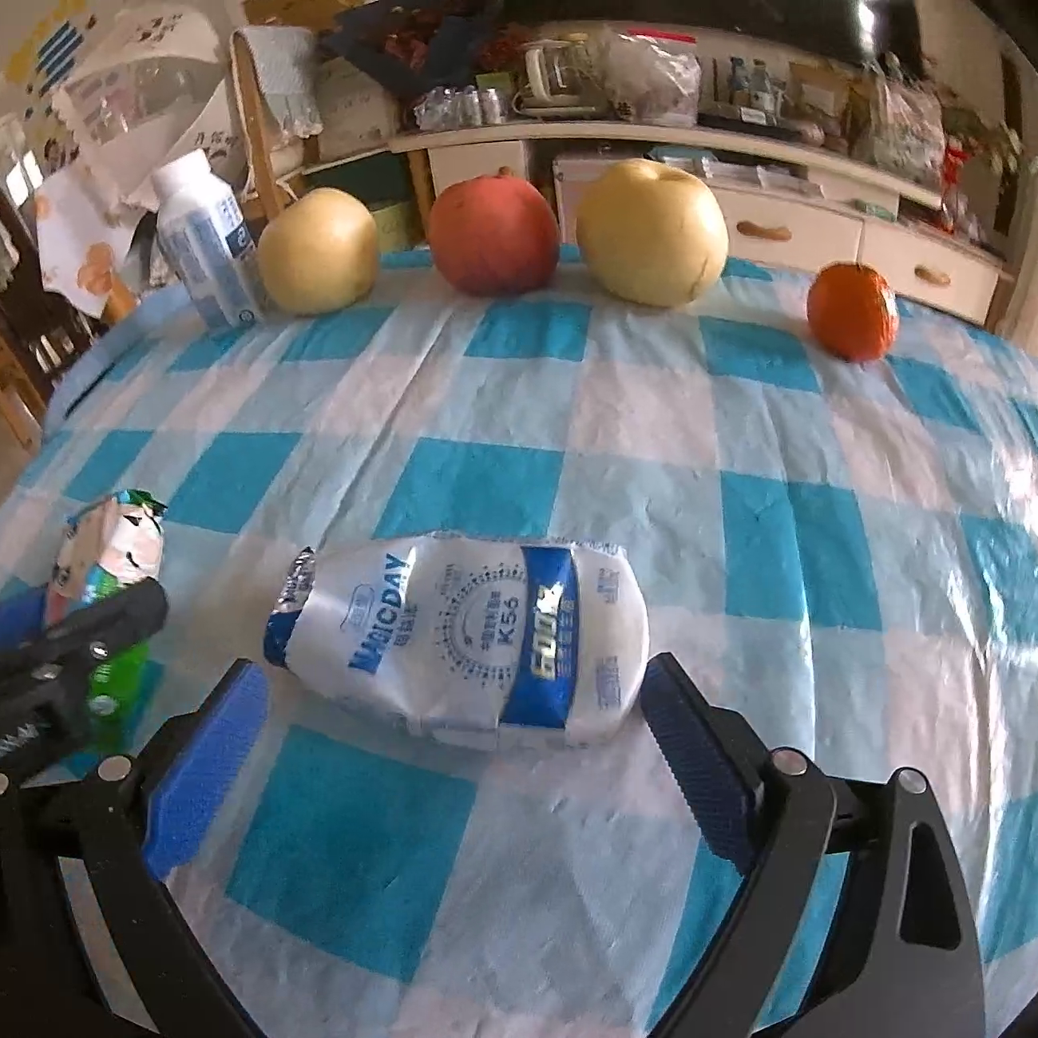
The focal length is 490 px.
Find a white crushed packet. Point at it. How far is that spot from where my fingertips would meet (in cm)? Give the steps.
Where the fingertips would meet: at (463, 664), depth: about 12.9 cm
White crushed packet: at (464, 639), depth: about 10.7 cm
Forward = object depth - fingertip depth = 10.7 - 12.9 = -2.2 cm
Right of the fingertips: about 0.0 cm
Down from the fingertips: about -1.2 cm
Straight-line distance = sqrt(forward^2 + right^2 + down^2) = sqrt((-2.2)^2 + 0.0^2 + (-1.2)^2) = 2.5 cm
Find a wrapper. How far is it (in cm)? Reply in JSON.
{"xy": [116, 552], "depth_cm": 14.1}
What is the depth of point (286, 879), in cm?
9.6
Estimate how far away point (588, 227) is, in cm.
20.7
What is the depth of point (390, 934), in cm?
8.5
